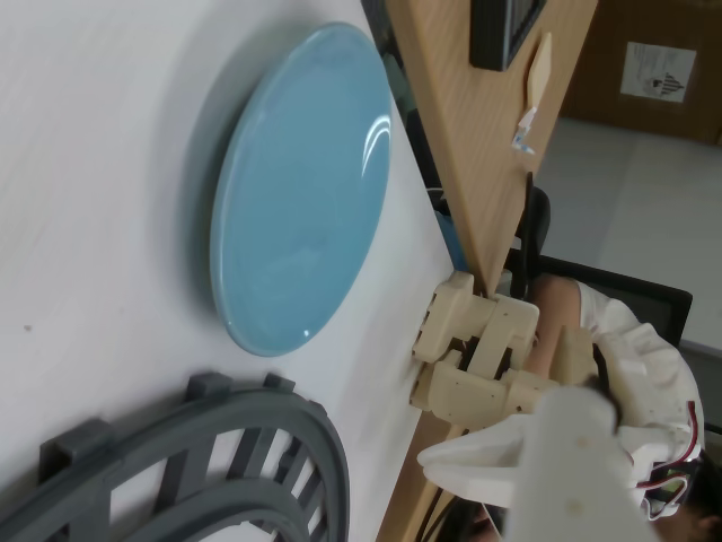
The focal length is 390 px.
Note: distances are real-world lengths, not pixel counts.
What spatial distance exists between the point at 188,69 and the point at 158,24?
0.014 m

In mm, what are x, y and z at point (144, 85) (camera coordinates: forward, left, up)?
(114, 53, 61)

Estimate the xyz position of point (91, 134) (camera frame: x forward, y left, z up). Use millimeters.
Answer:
(106, 64, 44)

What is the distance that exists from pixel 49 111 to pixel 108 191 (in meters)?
0.024

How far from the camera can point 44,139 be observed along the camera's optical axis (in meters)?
0.097

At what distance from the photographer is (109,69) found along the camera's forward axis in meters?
0.105

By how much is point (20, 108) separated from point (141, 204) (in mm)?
38

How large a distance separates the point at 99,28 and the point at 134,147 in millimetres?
30

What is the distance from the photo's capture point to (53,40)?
9.2cm

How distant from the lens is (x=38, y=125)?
0.313ft

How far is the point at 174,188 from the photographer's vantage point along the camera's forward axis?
5.13 inches

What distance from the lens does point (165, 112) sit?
0.121m

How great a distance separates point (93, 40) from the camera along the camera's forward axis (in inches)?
3.91

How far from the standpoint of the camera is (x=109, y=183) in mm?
113
